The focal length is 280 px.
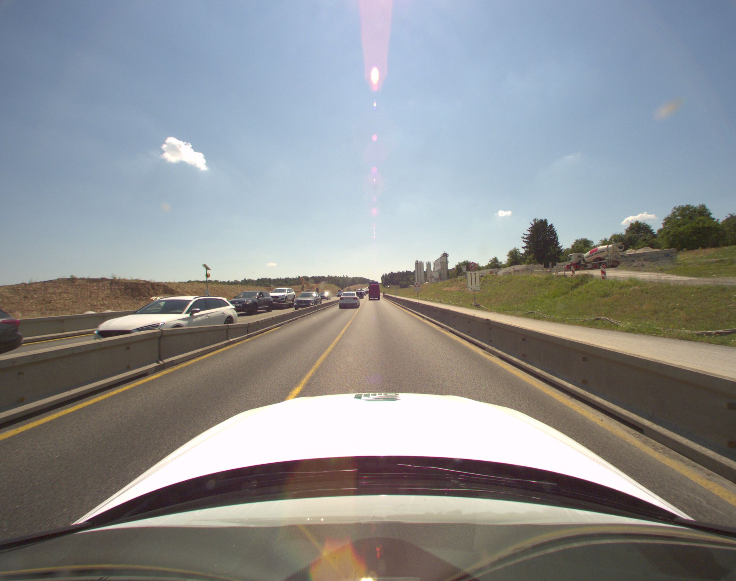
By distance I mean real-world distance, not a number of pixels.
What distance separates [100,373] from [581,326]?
620 inches

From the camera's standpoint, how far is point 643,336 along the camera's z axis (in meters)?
9.01

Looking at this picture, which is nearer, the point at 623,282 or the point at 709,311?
the point at 709,311

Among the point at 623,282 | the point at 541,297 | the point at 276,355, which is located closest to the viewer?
the point at 276,355

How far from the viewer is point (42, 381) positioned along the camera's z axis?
12.0 ft

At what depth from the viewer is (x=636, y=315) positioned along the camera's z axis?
13307mm

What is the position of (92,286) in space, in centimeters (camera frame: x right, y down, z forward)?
(-4858, -39, 4770)

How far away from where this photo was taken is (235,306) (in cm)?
1104

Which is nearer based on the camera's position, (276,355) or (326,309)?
(276,355)

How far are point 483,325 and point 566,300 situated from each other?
17258mm

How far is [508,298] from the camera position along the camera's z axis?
27.9 metres

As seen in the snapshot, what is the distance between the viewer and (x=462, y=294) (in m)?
40.6

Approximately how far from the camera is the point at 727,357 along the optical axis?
602cm

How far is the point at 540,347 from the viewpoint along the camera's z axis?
4.74 m

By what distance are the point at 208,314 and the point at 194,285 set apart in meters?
69.0

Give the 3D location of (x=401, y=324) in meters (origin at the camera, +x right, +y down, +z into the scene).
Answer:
(1.26, 1.60, 12.37)

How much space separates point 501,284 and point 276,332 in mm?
31468

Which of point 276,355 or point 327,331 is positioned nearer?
point 276,355

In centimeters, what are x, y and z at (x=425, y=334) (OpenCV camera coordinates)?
(179, 155, 936)

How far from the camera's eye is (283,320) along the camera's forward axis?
12950mm

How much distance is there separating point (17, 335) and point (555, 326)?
16784mm

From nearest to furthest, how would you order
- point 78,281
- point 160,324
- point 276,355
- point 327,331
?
point 276,355, point 160,324, point 327,331, point 78,281

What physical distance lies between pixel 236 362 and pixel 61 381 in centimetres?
264
